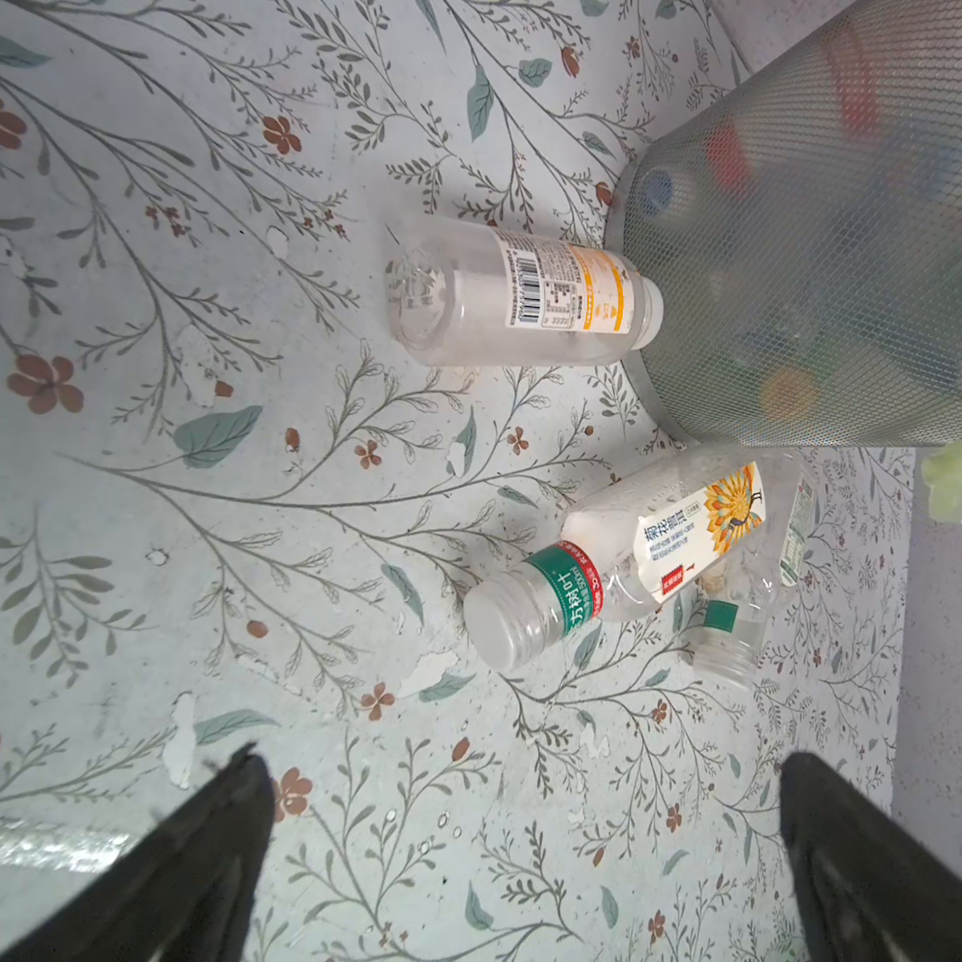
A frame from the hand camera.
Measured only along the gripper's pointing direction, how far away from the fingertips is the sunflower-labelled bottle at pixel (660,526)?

Approx. 17.7 cm.

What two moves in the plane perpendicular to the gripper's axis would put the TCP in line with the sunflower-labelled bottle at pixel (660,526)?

Move the gripper 6.9 cm to the right and 5.9 cm down.

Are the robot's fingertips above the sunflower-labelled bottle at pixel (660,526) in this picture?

No.

